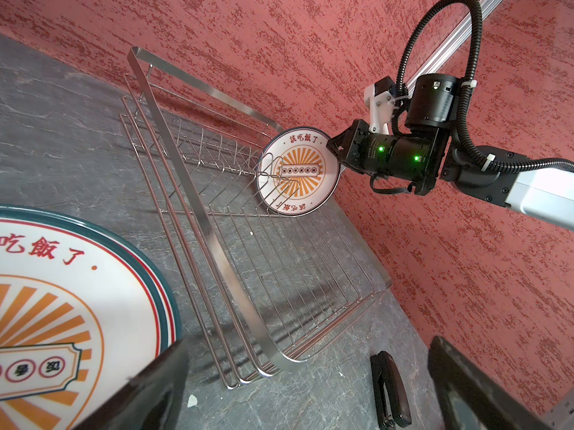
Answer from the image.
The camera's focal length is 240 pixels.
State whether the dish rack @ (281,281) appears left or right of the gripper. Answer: left
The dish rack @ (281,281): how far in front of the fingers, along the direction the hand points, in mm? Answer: 245
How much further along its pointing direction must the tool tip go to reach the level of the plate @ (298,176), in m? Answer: 0.407
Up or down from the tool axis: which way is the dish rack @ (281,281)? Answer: down
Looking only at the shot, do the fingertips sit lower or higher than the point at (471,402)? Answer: higher
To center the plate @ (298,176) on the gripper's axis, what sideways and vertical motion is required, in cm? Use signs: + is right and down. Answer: [-1.5, 6.9]
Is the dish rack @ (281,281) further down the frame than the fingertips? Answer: no
